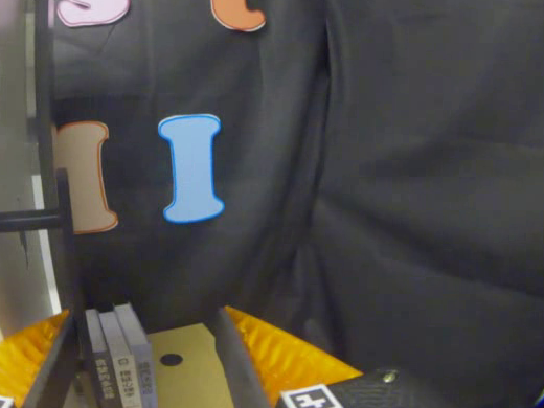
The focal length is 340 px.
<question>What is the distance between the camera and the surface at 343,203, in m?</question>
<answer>That's 0.670 m.</answer>
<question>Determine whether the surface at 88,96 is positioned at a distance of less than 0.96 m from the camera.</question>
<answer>Yes</answer>
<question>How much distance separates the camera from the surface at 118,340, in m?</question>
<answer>It's roughly 0.314 m from the lens.</answer>
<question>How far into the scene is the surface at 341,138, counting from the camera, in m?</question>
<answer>Close to 0.663 m.</answer>
